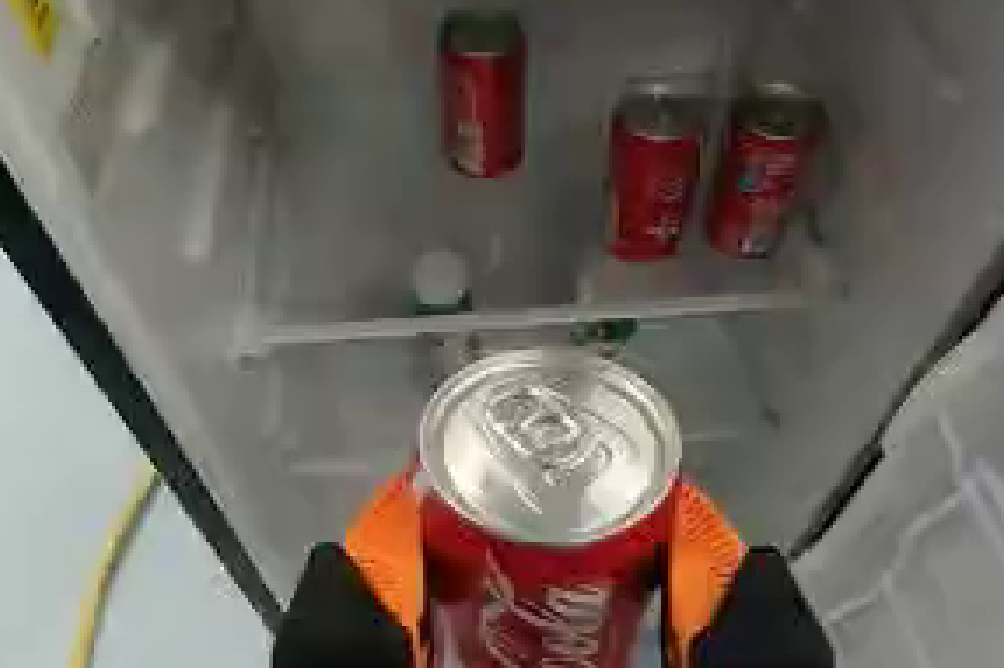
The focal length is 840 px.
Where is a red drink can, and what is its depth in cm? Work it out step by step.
Position in the image: (659, 120)
Edges: (655, 85), (655, 257)
Apparent span = 257 - 85 = 172 px
Actual span: about 10.5 cm
Depth = focal length * actual span / apparent span = 840 * 10.5 / 172 = 51.3 cm
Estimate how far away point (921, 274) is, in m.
0.465
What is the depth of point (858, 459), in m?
0.569
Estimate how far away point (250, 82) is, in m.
0.585
